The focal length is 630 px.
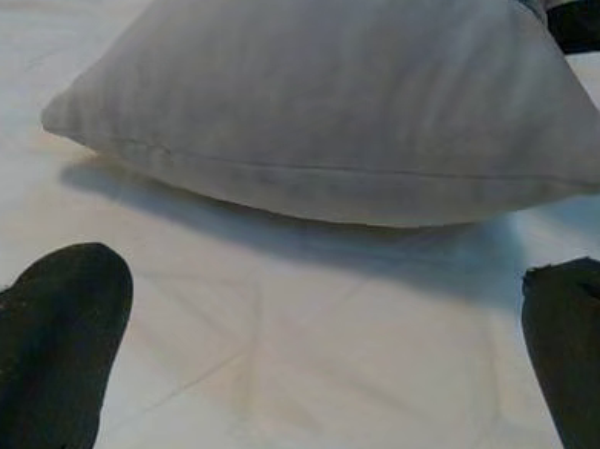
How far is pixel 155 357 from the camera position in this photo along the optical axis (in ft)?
0.924

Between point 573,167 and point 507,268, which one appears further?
point 507,268

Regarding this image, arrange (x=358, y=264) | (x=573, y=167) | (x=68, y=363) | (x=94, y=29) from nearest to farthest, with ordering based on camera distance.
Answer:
(x=68, y=363), (x=573, y=167), (x=358, y=264), (x=94, y=29)

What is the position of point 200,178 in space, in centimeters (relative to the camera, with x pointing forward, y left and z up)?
(30.2, 4.9, 2.2)

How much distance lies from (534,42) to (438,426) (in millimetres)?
165

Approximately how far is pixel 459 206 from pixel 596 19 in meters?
0.107

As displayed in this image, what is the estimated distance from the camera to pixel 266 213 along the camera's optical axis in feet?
1.133

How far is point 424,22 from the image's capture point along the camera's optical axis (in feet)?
0.845

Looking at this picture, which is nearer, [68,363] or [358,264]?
[68,363]

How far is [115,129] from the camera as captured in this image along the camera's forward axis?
0.302m

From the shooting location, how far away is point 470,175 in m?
0.257

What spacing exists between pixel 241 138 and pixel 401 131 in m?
0.070

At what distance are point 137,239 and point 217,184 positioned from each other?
0.207ft

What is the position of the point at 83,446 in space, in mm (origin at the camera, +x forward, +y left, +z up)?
(81, 29, -30)

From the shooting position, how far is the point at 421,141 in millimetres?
256

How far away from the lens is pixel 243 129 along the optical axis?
0.276 m

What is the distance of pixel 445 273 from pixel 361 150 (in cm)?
9.4

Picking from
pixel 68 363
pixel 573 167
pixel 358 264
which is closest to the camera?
pixel 68 363

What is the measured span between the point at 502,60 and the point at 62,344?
0.747ft

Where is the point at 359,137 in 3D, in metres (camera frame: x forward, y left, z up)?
(0.262, -0.025, 0.036)

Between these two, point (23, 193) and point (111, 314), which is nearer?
point (111, 314)

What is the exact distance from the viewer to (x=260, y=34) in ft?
0.875

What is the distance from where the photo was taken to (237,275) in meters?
0.316
